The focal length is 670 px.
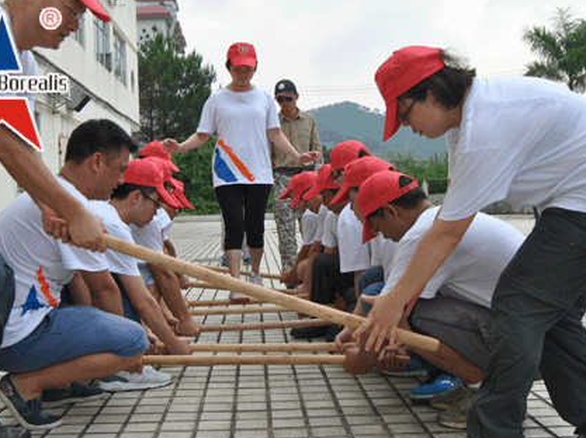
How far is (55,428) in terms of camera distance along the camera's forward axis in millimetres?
2794

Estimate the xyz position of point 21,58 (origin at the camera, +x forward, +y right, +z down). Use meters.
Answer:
(2.23, -0.91, -0.54)

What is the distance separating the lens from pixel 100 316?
2.90 meters

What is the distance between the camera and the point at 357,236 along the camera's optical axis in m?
3.93

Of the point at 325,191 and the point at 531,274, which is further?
the point at 325,191

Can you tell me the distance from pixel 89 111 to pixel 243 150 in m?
1.55

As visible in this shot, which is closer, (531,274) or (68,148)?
(531,274)

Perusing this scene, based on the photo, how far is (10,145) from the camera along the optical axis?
2.21 m

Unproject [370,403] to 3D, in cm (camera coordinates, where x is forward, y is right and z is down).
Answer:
(316, 37, 88)

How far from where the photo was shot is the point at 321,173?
15.1ft

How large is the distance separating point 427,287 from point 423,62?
3.47ft

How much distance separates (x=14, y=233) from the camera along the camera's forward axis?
282cm

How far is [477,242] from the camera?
2.85m

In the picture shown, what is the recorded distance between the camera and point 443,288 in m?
2.98

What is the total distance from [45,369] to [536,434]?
6.78 ft

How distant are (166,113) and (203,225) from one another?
5.23 meters

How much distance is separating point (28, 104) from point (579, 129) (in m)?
1.85

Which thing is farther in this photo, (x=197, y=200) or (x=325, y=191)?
(x=197, y=200)

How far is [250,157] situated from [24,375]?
2.96 metres

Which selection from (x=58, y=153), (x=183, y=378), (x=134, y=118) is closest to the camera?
(x=58, y=153)

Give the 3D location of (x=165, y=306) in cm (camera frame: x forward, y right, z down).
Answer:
(449, -87, 60)

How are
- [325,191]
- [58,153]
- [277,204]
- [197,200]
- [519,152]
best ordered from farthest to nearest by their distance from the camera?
[197,200] > [277,204] > [325,191] > [58,153] > [519,152]

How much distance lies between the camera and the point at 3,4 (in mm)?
2268
